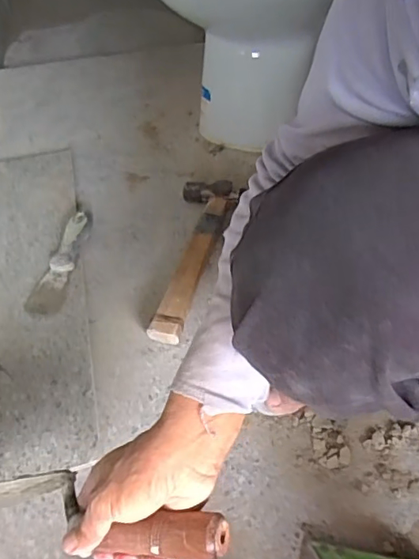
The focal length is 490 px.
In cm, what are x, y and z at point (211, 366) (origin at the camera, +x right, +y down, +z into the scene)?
(0.4, 6.2, 35.7)

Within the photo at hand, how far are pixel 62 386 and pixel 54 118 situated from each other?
572 millimetres

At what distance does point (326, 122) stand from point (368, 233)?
0.14 metres

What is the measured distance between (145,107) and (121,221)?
0.34 m

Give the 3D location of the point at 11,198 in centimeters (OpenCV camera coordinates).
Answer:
(-30.5, -13.1, 81.1)

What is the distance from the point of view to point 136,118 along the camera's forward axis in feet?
3.19

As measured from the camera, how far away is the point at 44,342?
63.8cm

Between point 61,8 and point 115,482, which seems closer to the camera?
point 115,482

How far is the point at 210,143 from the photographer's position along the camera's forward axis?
897 mm

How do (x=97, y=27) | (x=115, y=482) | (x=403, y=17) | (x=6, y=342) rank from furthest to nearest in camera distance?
(x=97, y=27) > (x=6, y=342) > (x=115, y=482) > (x=403, y=17)

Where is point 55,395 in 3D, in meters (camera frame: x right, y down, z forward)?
(-0.171, 0.131, 0.591)

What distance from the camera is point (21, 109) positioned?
978 millimetres

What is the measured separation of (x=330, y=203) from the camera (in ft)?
0.59

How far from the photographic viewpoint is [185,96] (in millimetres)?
1005

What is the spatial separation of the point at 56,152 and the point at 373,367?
83.3 cm

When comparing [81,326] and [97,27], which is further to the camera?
[97,27]

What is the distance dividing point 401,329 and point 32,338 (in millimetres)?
560

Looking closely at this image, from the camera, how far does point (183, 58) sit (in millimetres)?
1139

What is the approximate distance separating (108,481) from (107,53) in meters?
1.07

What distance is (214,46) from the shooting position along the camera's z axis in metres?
0.79

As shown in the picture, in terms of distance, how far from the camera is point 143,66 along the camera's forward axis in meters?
1.12

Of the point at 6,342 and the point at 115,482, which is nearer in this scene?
the point at 115,482

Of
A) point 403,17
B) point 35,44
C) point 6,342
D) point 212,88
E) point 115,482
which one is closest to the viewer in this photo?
point 403,17
